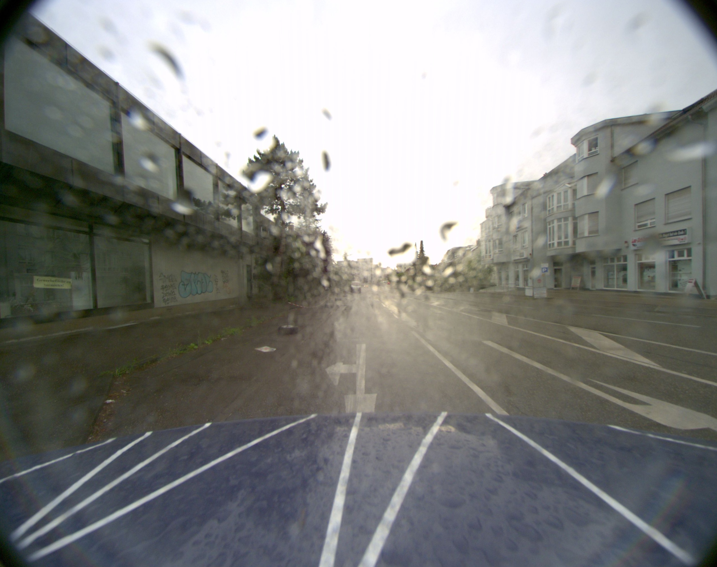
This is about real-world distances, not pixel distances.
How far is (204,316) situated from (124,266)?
12.1 ft

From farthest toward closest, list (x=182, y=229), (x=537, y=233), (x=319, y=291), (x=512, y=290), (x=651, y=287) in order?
(x=319, y=291) > (x=512, y=290) > (x=537, y=233) > (x=651, y=287) > (x=182, y=229)

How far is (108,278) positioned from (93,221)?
13.7 ft

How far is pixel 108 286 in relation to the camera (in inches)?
390

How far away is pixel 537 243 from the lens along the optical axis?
23.3 meters

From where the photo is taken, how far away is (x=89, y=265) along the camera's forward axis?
7.70 meters

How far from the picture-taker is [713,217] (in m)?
12.4

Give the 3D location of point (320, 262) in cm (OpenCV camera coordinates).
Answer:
(-476, -283, 3028)

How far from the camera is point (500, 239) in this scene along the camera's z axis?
29.7 m

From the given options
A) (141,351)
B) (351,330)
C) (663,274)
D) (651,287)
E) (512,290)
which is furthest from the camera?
(512,290)

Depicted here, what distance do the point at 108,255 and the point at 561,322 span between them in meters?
17.5

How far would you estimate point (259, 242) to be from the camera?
1729cm

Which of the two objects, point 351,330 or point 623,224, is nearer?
point 351,330

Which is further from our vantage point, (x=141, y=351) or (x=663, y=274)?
(x=663, y=274)

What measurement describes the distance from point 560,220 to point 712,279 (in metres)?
10.2

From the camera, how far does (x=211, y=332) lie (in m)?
8.18

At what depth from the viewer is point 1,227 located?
19.0 feet

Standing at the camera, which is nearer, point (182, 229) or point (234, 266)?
point (182, 229)

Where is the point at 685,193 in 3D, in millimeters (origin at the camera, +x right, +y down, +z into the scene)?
(17518, -4956, 13547)

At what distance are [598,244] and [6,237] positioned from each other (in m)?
28.2

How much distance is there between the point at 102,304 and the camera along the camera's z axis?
31.8 ft

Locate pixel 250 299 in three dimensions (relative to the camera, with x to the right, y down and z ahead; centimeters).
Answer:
(-792, 96, 1818)

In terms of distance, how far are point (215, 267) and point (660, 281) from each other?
2617cm
